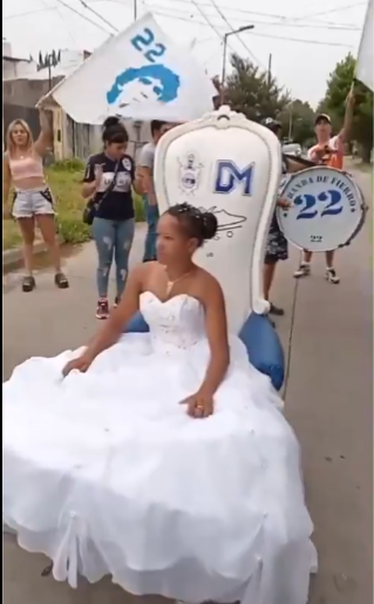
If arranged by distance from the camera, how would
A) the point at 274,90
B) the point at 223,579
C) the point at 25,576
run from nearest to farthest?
the point at 223,579 < the point at 25,576 < the point at 274,90

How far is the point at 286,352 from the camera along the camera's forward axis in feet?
15.0

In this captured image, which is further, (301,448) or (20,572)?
(301,448)

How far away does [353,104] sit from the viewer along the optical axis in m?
5.49

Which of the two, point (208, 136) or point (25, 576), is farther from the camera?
point (208, 136)

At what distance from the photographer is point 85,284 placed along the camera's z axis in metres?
6.24

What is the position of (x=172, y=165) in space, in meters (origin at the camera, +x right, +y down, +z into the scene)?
(-0.07, -0.62, 3.34)

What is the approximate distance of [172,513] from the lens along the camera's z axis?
6.26 ft

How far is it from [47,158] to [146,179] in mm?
2866

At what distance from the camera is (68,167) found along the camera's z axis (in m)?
10.9

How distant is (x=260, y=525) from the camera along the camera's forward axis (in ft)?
6.29

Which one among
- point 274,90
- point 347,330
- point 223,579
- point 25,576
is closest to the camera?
point 223,579

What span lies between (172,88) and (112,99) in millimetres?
404

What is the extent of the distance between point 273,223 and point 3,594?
323 cm

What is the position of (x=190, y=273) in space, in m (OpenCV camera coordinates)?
(0.01, -0.10, 2.55)

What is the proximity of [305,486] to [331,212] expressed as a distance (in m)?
1.89

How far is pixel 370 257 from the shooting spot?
305 inches

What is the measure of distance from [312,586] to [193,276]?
1.10 meters

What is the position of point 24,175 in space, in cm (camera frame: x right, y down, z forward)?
(-124, -96, 555)

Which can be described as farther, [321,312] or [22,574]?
[321,312]

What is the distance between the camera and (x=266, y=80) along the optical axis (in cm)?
1864

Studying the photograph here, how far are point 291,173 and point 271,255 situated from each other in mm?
954

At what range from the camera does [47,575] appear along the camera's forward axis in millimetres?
2383
